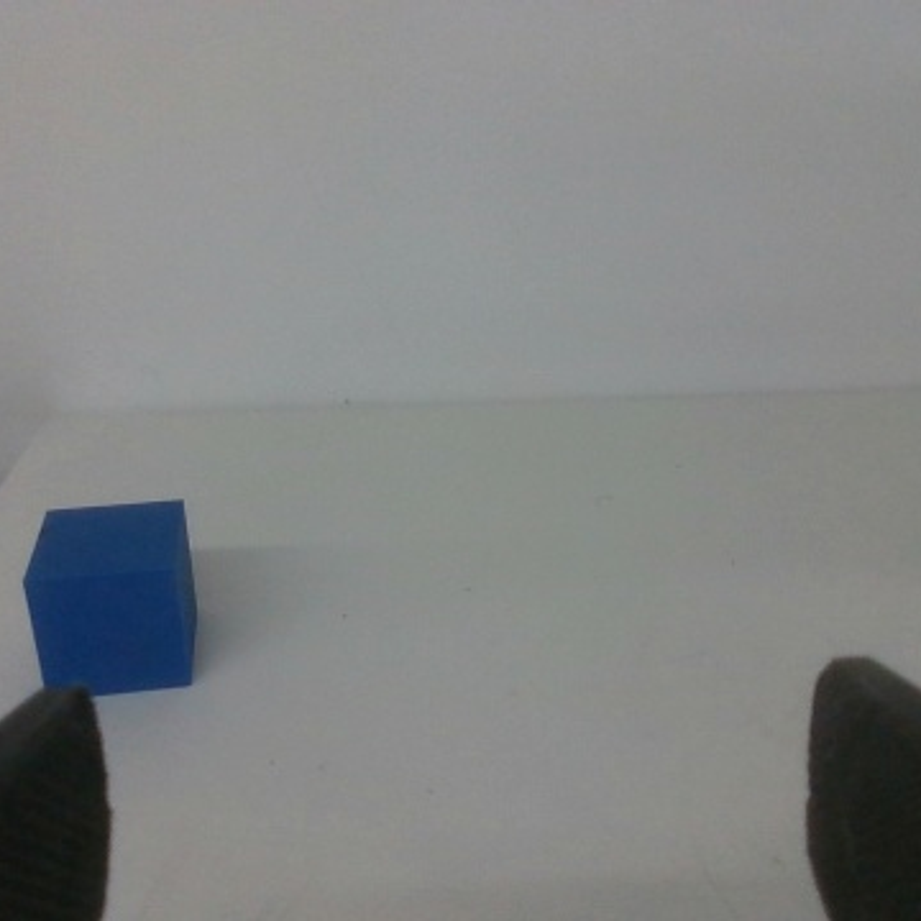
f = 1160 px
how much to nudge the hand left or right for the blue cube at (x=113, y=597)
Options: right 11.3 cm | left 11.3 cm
left 11.3 cm

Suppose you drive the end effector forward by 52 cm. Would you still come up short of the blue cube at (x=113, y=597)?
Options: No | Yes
No

